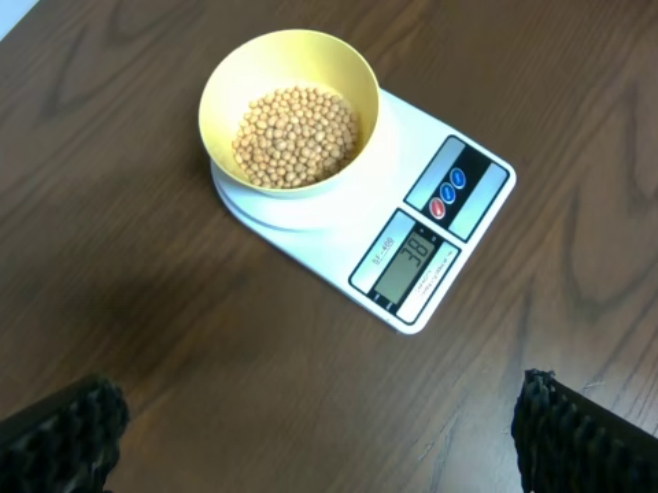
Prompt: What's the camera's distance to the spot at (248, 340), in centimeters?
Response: 32.3 centimeters.

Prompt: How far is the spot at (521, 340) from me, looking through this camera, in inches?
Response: 12.2 inches.

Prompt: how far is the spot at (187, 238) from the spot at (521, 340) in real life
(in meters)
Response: 0.260 meters.

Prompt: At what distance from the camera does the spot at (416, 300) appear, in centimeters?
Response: 30.8 centimeters.

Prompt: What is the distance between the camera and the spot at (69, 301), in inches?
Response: 13.5 inches.

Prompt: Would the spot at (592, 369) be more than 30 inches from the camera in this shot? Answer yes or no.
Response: No.

